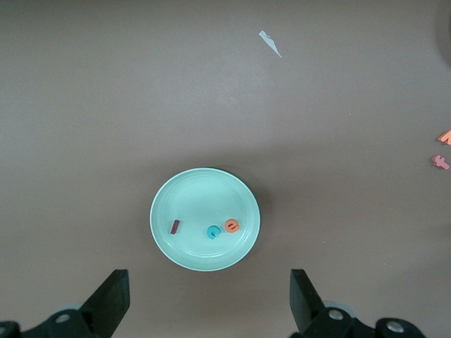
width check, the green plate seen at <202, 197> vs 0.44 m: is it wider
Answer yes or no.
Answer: No.
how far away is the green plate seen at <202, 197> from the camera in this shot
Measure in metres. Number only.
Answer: 0.500
